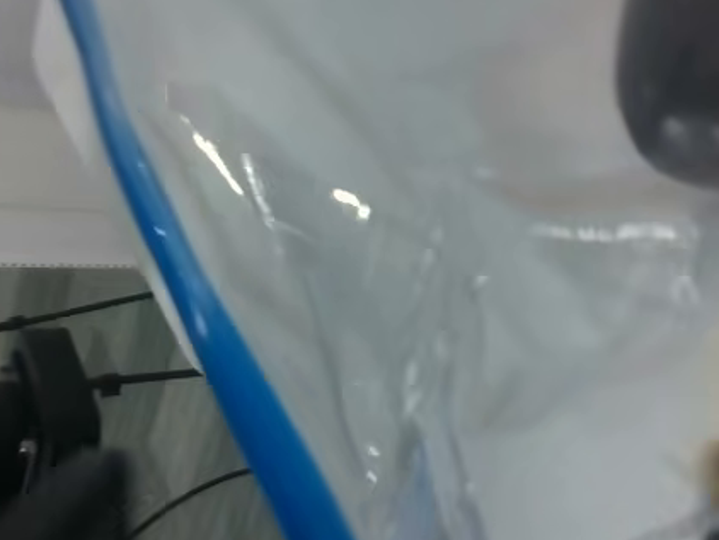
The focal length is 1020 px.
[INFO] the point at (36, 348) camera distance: 0.64 m
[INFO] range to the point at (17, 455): 0.59 m
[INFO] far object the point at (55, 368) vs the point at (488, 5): the point at (55, 368)
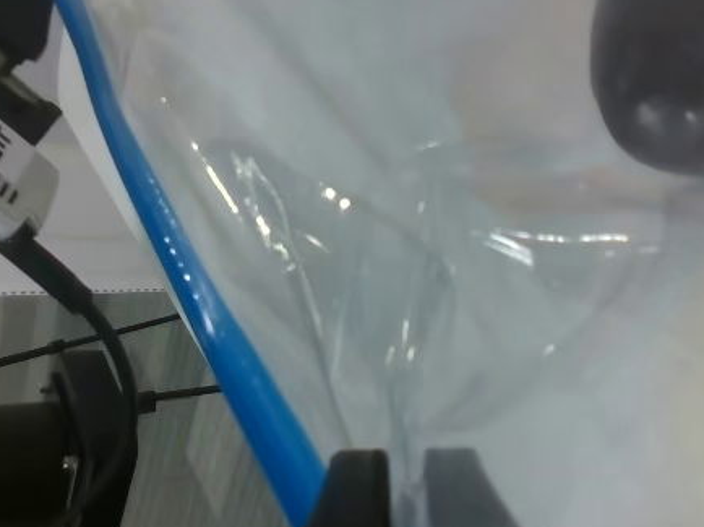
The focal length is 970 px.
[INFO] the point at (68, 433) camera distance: 0.61 m
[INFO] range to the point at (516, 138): 0.29 m
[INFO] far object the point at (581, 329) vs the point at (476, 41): the point at (476, 41)
